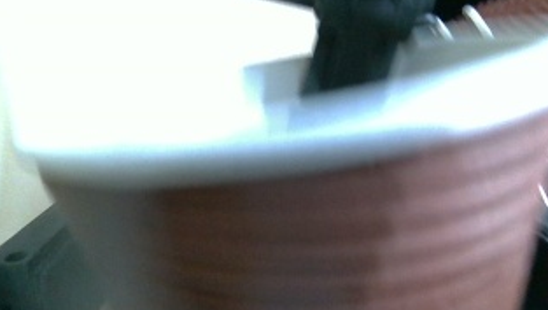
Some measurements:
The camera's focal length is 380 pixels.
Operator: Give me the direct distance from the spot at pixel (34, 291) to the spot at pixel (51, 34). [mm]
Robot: About 134 mm.
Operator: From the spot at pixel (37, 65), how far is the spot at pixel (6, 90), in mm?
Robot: About 19 mm.
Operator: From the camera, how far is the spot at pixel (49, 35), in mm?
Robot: About 155 mm.
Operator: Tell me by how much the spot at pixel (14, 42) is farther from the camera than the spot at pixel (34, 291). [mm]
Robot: About 82 mm.
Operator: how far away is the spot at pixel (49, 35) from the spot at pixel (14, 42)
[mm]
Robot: About 17 mm.
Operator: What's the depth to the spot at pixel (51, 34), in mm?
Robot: About 156 mm.
